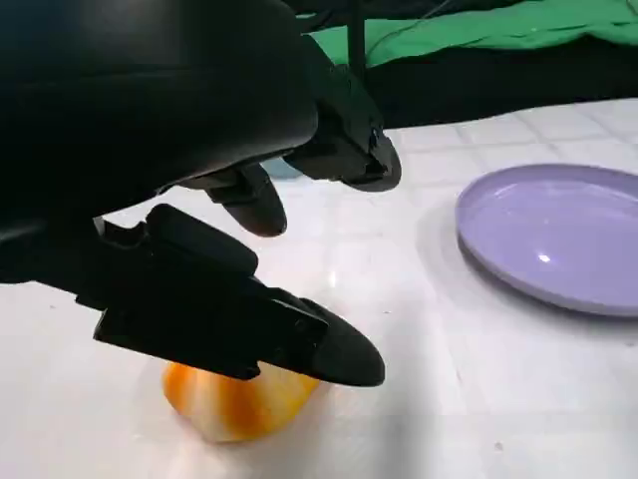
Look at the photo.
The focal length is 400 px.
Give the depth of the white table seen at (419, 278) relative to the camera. The depth is 31.6 cm.
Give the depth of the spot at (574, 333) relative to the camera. The depth is 25.6 cm.
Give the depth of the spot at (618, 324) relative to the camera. The depth is 25.8 cm.
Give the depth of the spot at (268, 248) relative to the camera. The depth is 37.2 cm.
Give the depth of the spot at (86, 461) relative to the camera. The depth is 22.4 cm.
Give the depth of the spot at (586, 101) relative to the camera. The depth is 57.9 cm.
